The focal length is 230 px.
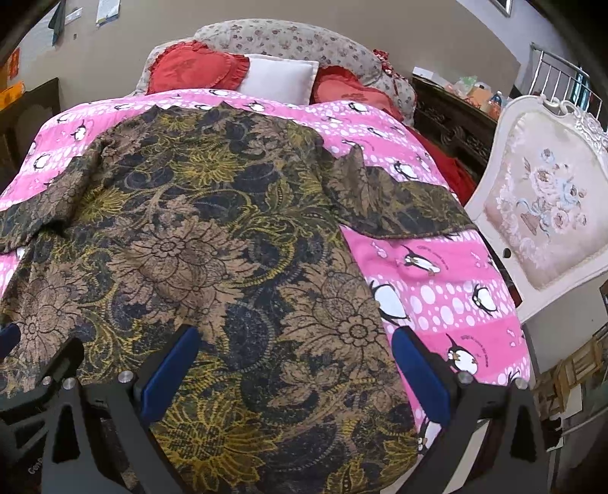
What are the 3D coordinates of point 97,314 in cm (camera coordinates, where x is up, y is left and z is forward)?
(-4.8, 16.9, 14.3)

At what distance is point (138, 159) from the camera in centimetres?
27.6

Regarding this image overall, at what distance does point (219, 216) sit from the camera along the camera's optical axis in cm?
24.9

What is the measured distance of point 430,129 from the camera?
0.974 m

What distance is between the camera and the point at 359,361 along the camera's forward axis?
169 millimetres

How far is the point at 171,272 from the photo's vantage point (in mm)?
189

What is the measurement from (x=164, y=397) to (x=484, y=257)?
434 mm

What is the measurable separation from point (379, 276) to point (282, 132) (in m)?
0.274

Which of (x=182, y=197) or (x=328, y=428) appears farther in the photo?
(x=182, y=197)

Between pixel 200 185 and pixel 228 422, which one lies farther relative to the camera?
pixel 200 185

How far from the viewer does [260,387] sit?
0.147m

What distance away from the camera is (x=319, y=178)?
302mm

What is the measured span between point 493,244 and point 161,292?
0.710 m

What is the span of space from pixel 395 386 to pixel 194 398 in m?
0.152

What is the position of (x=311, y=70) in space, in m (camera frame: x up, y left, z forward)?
(0.772, -0.074, 0.718)

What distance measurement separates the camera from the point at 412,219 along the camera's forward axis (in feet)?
1.016

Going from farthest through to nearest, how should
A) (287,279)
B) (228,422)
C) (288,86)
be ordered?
1. (288,86)
2. (287,279)
3. (228,422)

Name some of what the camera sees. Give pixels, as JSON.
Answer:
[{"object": "white upholstered chair", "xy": [547, 213]}]
